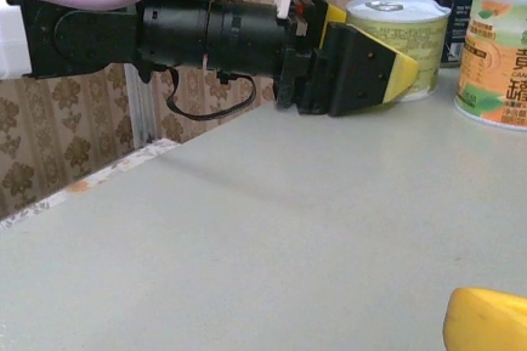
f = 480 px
**Question:** Seen from the camera, does reaching the short pull-tab can at (401, 26) from its right put the hand between the white-lidded can at (522, 56) and the short pull-tab can at (401, 26)?
**Answer:** yes

**Question:** If the robot shifts sideways to the camera's right, does it go away from or toward the short pull-tab can at (401, 26)?
**Answer:** toward

